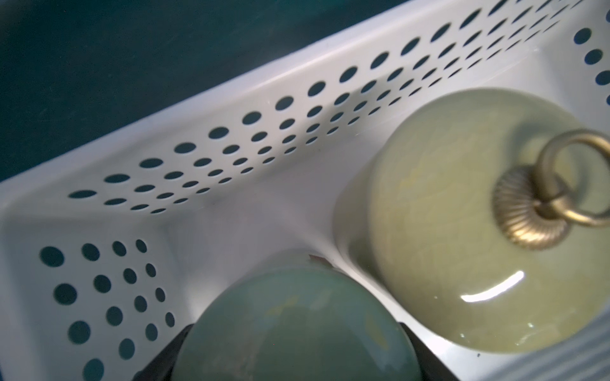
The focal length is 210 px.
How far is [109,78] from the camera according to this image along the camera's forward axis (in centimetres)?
16.0

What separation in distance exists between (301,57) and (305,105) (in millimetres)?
21

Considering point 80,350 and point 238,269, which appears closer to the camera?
point 80,350

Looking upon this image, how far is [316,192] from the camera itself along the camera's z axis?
14.8cm

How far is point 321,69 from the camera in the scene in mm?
81

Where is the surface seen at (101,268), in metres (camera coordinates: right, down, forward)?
(-0.092, 0.026, 0.098)

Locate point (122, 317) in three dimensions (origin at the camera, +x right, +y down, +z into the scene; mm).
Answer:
(-84, 48, 100)

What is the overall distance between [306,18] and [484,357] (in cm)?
25.6

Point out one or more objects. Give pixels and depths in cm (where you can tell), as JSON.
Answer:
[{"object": "yellow-green canister", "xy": [445, 215], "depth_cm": 6.0}, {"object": "dark green canister", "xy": [290, 316]}]

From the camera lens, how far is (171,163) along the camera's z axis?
0.296 ft

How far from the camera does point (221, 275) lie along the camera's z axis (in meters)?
0.144

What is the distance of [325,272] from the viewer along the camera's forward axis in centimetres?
6.8

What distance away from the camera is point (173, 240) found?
144 millimetres

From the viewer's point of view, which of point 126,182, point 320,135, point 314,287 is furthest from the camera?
point 320,135

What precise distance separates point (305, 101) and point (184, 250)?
0.388ft

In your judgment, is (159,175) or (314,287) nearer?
(314,287)

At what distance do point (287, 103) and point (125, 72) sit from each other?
0.153 metres

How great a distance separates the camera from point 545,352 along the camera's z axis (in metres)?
0.146
